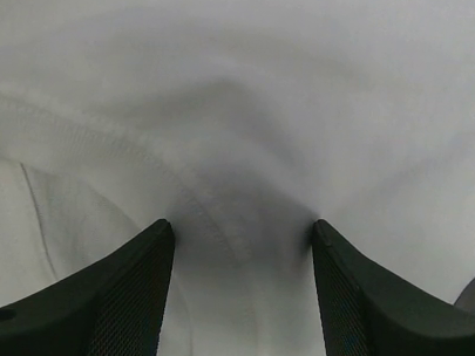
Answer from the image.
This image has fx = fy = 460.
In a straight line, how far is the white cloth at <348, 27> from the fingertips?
about 7.1cm
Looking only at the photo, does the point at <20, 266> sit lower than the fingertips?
yes
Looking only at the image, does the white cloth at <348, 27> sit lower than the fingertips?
no
